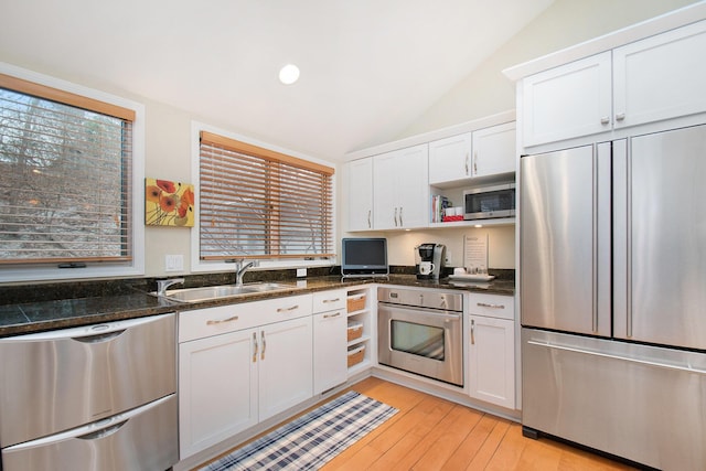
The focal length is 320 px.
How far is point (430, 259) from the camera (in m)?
2.98
